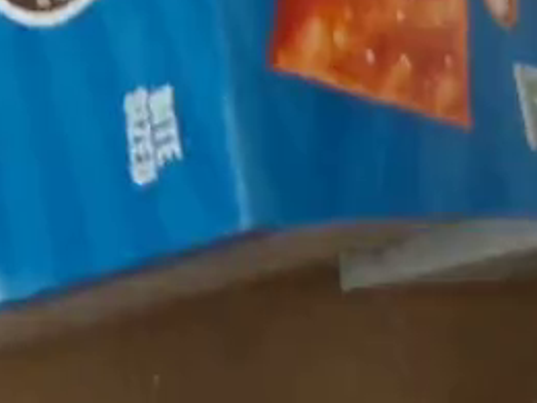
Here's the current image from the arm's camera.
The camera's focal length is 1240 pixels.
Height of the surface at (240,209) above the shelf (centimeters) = 21.0
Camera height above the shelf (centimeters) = 33.1
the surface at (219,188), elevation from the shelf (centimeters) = 20.7
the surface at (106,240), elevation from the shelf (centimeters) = 17.9
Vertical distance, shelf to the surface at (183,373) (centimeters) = 0.0
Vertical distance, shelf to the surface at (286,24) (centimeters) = 21.5
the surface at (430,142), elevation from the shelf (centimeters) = 21.8
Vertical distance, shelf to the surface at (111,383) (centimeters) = 0.0
